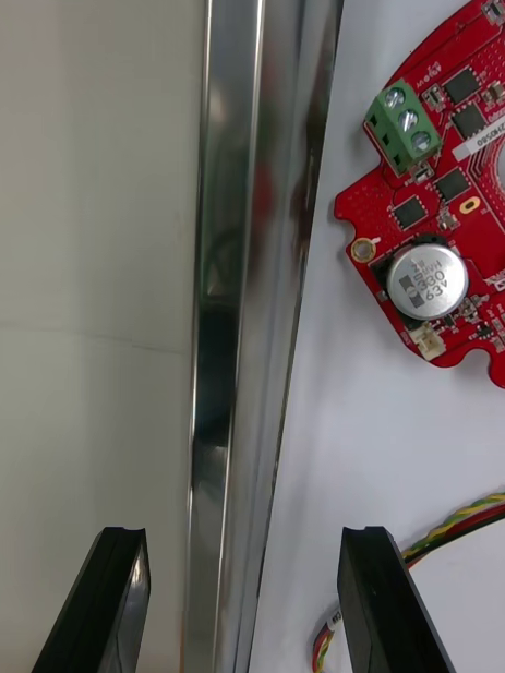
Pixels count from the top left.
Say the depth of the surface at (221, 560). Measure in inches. 4.8
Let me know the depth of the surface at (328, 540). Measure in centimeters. 15.0
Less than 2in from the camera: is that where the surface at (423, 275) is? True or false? false
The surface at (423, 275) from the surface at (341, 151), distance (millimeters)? 39
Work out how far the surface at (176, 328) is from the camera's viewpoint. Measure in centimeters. 12.9
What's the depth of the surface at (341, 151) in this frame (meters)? 0.105
